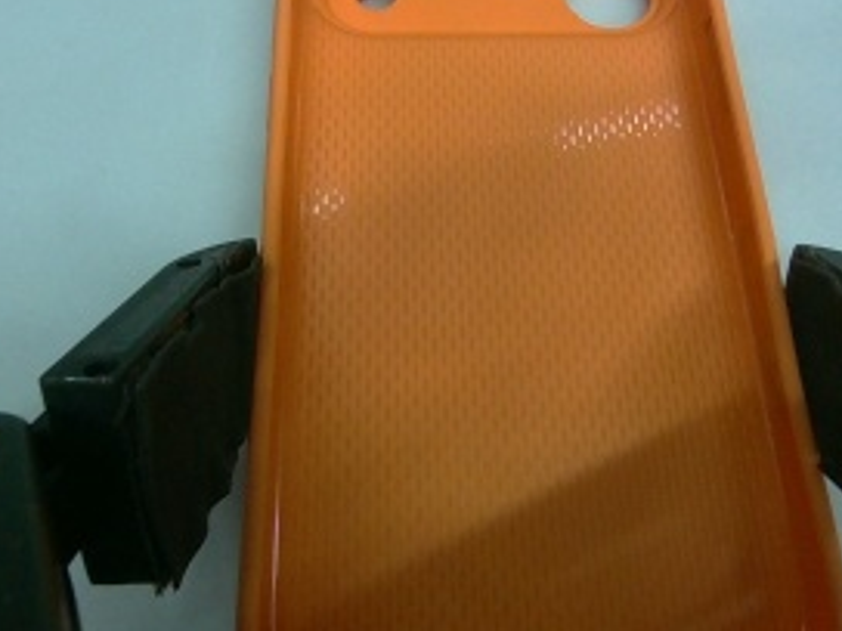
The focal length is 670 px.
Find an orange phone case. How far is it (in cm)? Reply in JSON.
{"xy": [533, 468], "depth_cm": 8.1}
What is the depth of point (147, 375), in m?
0.063
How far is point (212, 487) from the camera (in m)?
0.073
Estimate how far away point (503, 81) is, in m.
0.099
